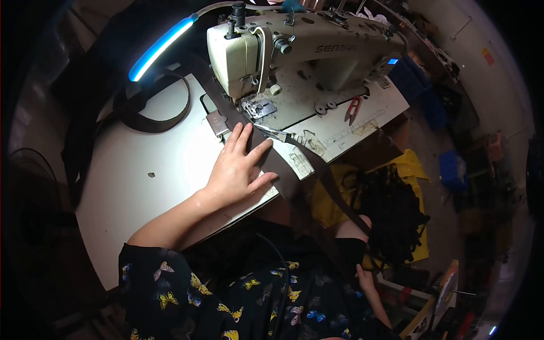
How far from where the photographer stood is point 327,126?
1.339ft

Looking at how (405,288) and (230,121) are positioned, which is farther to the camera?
(405,288)

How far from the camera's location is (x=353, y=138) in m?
0.412

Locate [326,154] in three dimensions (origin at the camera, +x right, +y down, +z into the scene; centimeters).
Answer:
(12.0, -5.6, 39.0)

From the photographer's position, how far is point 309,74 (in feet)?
1.413

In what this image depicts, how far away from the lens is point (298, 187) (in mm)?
367

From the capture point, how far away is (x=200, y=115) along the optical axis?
0.361 metres

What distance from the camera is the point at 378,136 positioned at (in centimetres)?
83.0

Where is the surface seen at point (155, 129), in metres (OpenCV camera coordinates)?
(-0.260, -0.107, 0.310)

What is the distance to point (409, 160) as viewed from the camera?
1384 millimetres

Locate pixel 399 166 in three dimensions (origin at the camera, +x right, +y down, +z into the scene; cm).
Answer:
(114.7, -10.7, 130.0)

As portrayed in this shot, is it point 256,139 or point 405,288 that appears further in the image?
point 405,288

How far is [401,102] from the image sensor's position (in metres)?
0.489

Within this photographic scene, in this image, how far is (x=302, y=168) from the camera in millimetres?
373

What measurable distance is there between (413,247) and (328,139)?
1630mm

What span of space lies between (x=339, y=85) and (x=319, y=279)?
479mm

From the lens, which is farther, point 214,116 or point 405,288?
point 405,288

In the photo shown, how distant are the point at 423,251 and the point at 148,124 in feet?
7.310

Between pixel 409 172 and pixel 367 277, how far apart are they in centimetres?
133.0

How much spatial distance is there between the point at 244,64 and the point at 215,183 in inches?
7.87

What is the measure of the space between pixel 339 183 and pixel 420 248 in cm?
122.1
